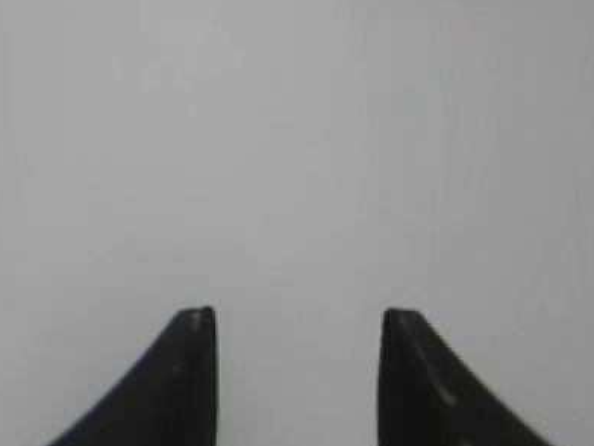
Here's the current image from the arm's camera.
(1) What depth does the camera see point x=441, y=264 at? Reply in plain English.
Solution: Relative to the camera, point x=441, y=264 sits at a depth of 0.400 m.
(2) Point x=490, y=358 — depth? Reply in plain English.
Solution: As far as I can tell, point x=490, y=358 is 0.365 m from the camera.
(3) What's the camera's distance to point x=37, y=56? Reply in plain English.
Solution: Seen from the camera, point x=37, y=56 lies at a depth of 0.475 m.
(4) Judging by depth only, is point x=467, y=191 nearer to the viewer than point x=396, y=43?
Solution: yes
